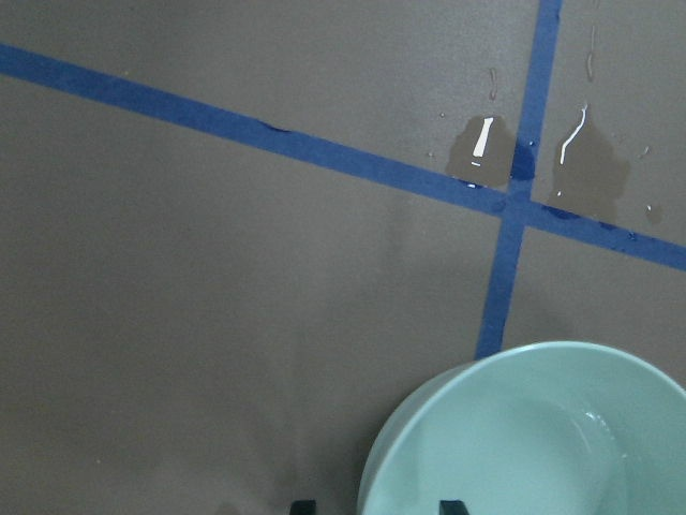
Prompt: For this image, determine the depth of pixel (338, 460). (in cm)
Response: 17.3

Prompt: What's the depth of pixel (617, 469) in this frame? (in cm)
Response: 17.7

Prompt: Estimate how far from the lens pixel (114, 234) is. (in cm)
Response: 16.6

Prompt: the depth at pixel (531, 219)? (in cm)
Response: 19.3

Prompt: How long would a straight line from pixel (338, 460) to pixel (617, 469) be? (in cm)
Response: 10.0

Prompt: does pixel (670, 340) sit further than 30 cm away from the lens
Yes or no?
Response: No.

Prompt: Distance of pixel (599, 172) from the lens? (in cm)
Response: 20.0

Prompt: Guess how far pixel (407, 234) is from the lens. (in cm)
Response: 18.3

